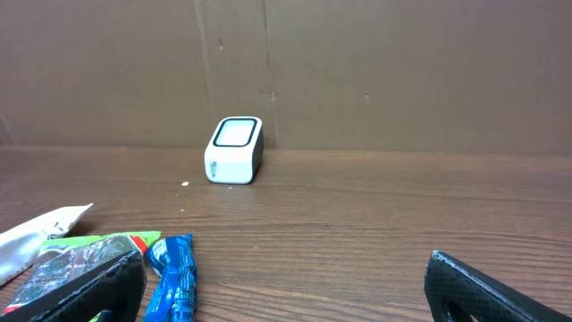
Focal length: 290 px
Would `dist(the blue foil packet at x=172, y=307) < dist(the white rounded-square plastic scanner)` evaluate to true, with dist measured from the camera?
yes
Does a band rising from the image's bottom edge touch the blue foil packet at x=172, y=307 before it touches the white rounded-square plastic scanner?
yes
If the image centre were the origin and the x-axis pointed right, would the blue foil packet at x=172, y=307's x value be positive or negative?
negative
